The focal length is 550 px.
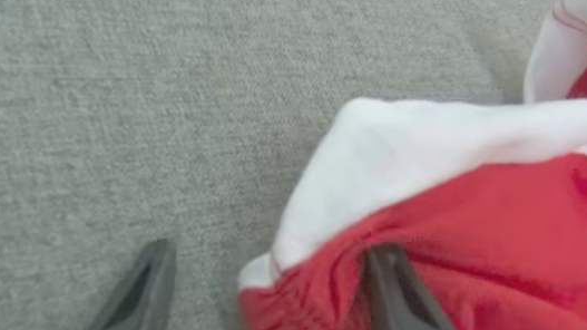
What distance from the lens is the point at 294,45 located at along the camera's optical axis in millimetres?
140

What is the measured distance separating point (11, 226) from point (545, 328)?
0.332ft

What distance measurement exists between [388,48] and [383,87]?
0.053ft

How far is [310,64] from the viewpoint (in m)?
0.14

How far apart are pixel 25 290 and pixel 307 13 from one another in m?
0.10

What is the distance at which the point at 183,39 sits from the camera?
0.398 feet

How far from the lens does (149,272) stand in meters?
0.09

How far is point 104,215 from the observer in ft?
0.30

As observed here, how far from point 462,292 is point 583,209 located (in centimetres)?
5.3

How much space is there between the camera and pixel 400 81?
156 mm

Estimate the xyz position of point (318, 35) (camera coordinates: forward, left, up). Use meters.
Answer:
(0.147, -0.006, 0.034)

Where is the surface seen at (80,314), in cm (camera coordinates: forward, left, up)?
(8.3, 3.4, -2.4)

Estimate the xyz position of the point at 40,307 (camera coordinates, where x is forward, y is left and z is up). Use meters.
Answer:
(0.081, 0.039, -0.022)

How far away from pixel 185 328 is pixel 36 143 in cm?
4.1

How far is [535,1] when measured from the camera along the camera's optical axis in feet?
0.77

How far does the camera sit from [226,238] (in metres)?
0.10

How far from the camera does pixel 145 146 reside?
103 mm
